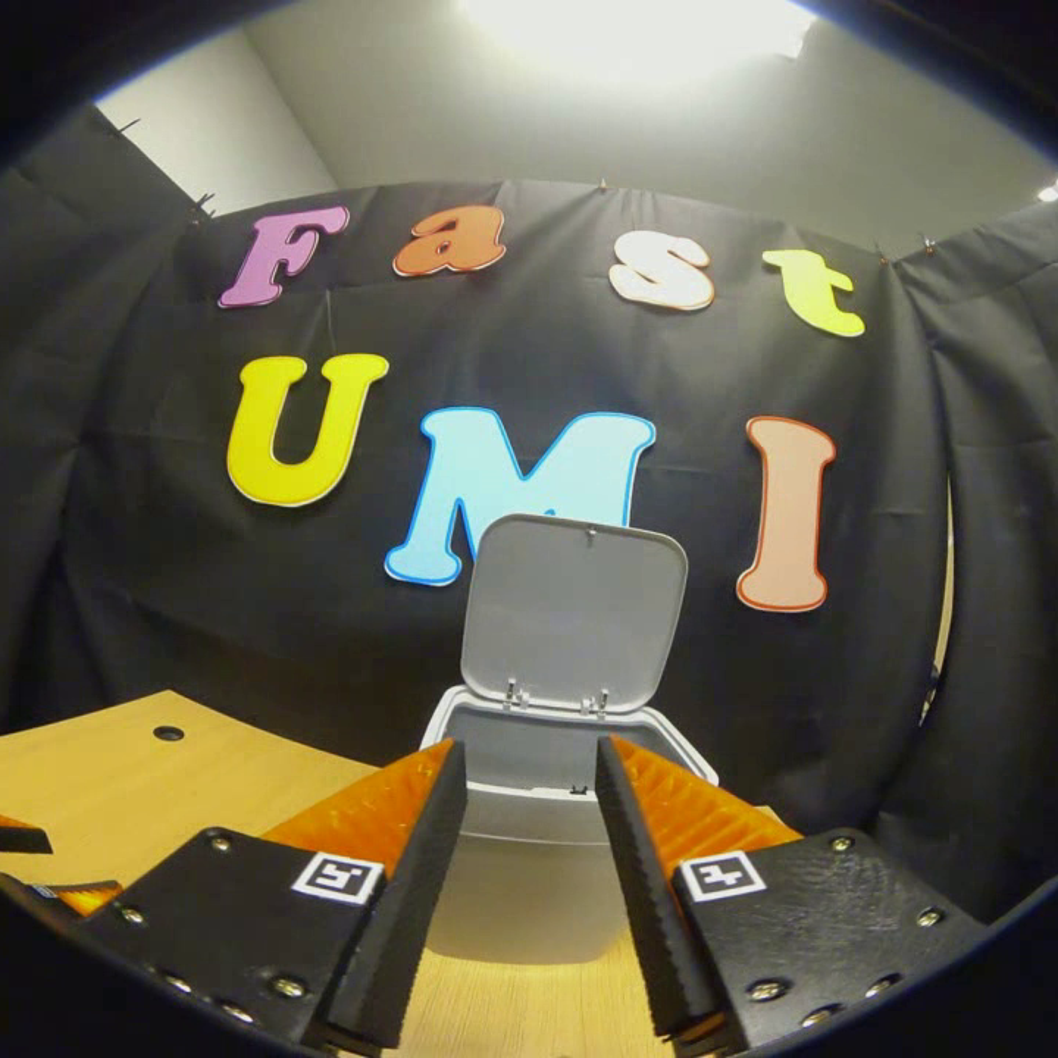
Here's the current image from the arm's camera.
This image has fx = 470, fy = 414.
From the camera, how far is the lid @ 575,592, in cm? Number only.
40.5
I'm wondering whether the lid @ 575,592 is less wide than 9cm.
nope
